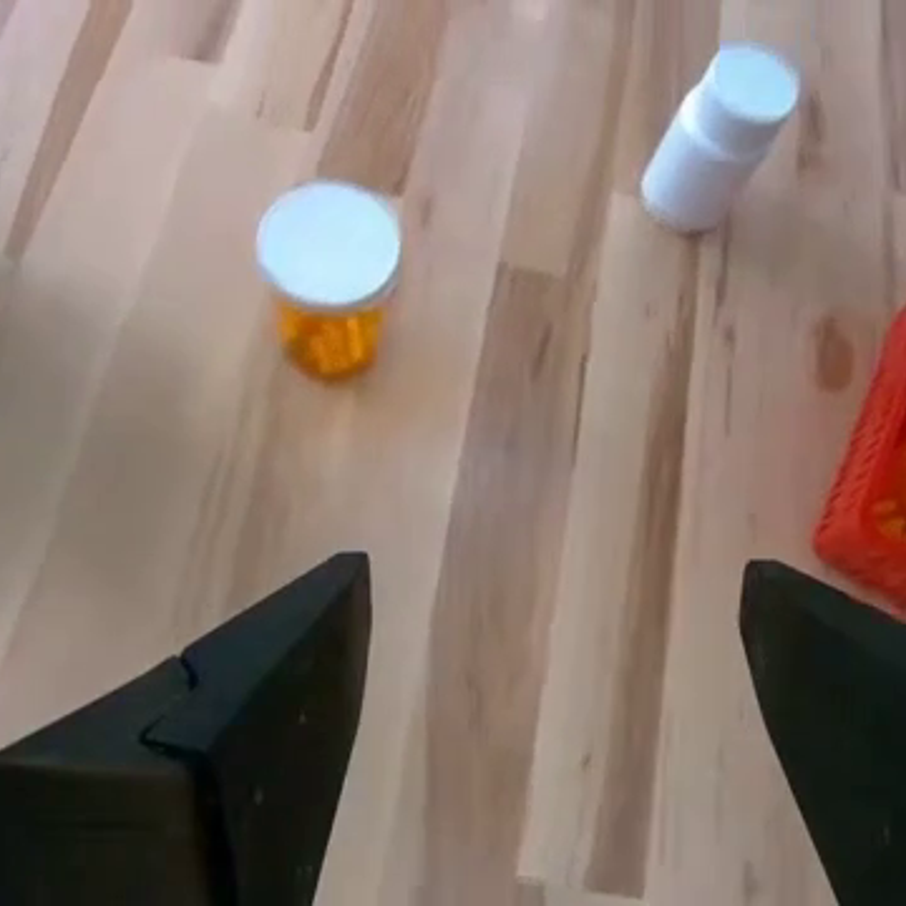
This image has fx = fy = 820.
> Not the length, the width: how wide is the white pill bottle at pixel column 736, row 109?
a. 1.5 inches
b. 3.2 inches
a. 1.5 inches
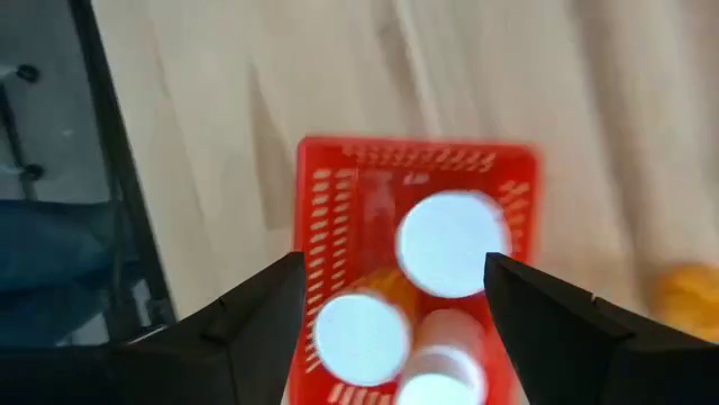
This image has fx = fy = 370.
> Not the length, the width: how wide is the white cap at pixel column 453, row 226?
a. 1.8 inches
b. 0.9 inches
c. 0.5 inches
a. 1.8 inches
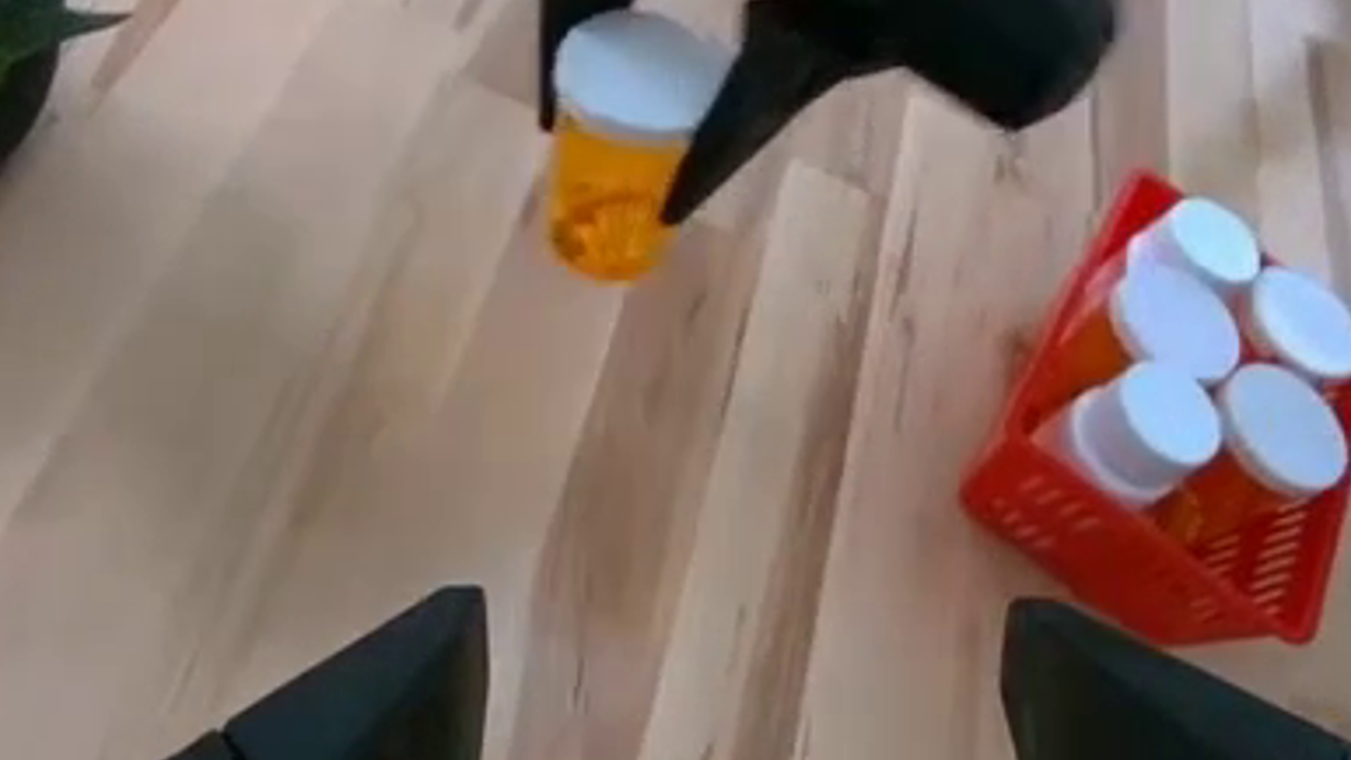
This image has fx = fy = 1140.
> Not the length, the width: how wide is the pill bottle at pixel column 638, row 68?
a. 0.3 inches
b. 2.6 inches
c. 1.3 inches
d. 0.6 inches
c. 1.3 inches
